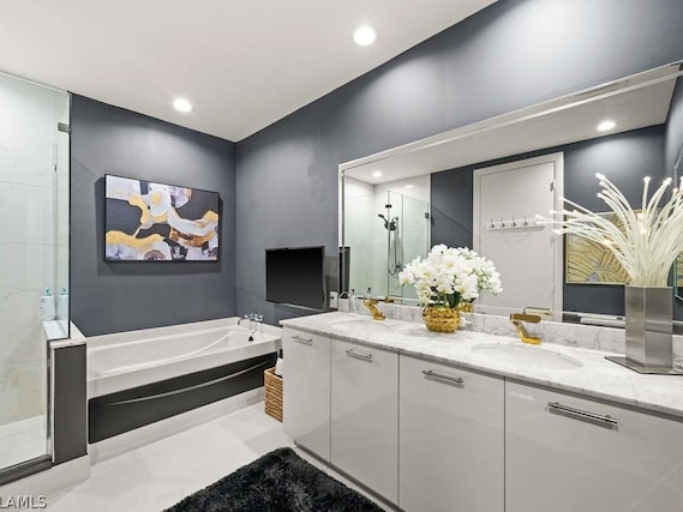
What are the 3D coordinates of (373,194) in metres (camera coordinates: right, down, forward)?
(0.26, -0.48, 2.44)

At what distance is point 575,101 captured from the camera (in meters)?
1.51

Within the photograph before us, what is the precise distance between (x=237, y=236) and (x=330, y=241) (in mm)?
1624

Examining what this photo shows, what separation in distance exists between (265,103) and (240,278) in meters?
2.00

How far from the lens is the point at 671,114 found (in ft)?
4.32

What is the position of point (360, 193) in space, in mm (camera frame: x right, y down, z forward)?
(160, -512, 2535)

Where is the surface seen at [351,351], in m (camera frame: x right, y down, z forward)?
(0.06, 0.54, 1.75)

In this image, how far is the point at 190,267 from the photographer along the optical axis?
3489 millimetres

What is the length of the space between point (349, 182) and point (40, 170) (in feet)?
7.87

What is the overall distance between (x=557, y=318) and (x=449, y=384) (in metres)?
0.70

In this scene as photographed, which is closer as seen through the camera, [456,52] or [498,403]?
[498,403]

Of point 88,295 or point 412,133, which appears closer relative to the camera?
point 412,133

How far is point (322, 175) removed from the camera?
9.33ft

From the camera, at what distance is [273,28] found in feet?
6.61

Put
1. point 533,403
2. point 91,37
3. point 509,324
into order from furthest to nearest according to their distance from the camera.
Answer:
point 91,37
point 509,324
point 533,403

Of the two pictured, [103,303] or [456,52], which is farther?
[103,303]

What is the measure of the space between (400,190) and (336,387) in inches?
55.8

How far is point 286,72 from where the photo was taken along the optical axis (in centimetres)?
249

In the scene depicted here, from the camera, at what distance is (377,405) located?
1.63 meters

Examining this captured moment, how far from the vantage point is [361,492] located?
5.71ft

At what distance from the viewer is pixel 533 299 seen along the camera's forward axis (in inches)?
64.4

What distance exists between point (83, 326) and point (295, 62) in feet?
9.69

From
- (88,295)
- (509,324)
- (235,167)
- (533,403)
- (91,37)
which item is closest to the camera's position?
(533,403)
